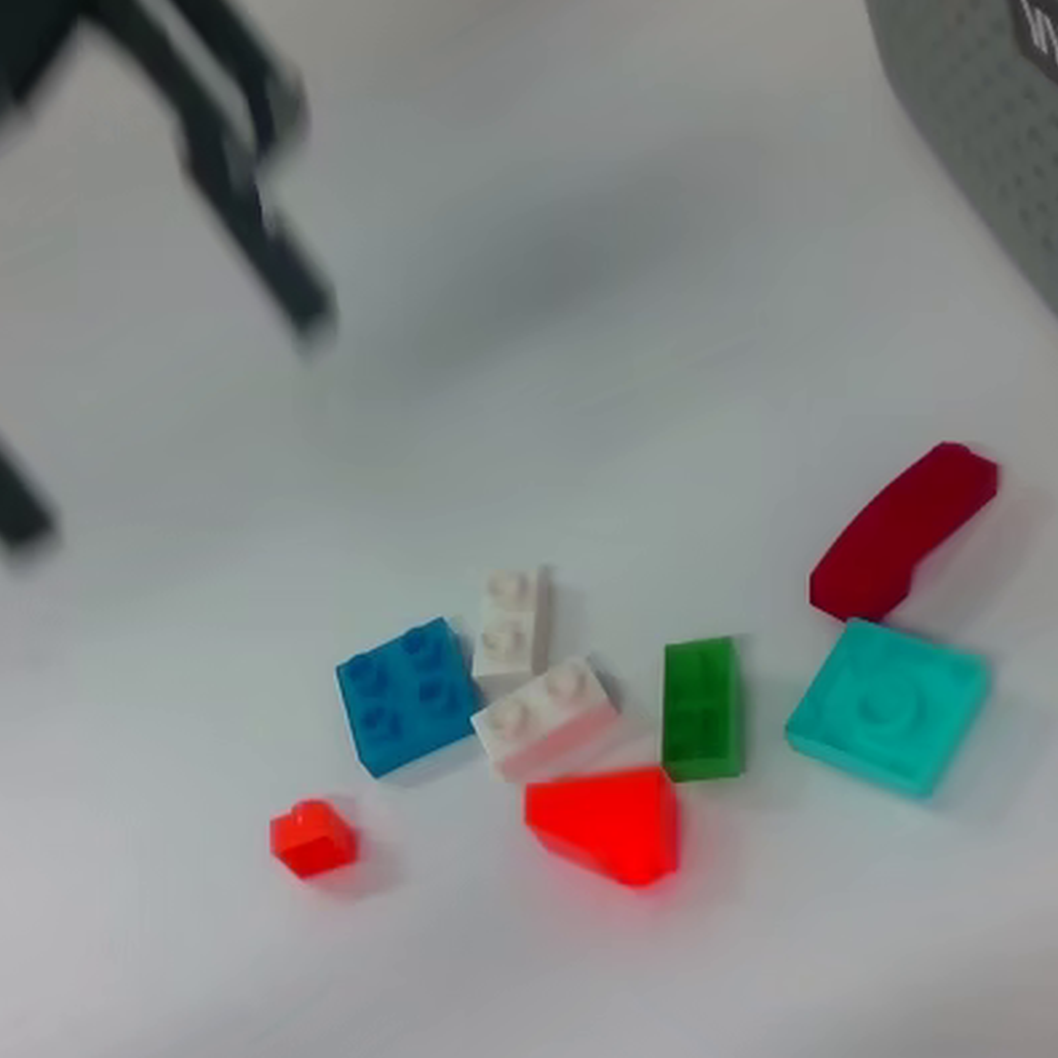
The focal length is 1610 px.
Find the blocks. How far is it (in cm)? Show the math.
Position in the image: (605, 818)
Endpoints: (530, 828), (679, 828)
Apparent span = 679 - 530 = 149 px
Real span ~ 3.3 cm
Depth = focal length * real span / apparent span = 1610 * 3.3 / 149 = 35.7 cm
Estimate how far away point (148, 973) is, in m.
0.399
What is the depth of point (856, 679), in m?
0.349
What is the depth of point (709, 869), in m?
0.352
